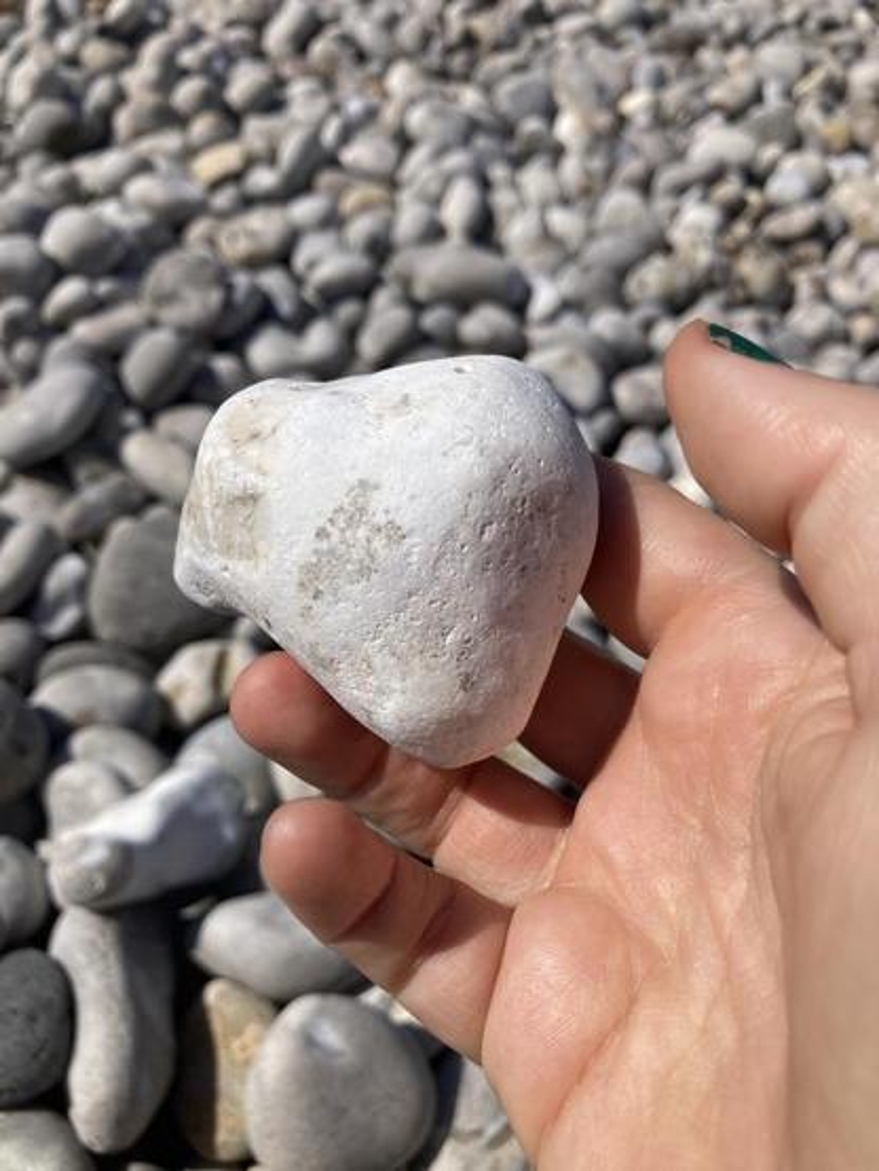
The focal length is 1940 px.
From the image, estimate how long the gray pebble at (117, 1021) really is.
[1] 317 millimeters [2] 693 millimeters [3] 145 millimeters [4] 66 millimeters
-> [4] 66 millimeters
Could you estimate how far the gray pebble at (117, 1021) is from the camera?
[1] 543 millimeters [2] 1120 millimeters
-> [1] 543 millimeters
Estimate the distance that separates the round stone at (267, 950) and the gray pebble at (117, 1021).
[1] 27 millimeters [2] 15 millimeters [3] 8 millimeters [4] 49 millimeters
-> [4] 49 millimeters
